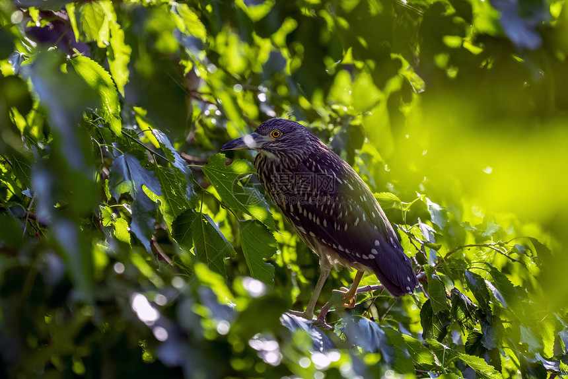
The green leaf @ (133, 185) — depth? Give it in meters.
0.990 meters

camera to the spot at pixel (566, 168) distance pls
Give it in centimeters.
84.3 centimeters

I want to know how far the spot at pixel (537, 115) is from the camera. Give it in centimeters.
85.2 centimeters

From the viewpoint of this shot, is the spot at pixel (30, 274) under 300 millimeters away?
no

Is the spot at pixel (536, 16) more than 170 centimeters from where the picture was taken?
no

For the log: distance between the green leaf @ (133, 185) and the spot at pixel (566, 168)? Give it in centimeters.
58.5 centimeters

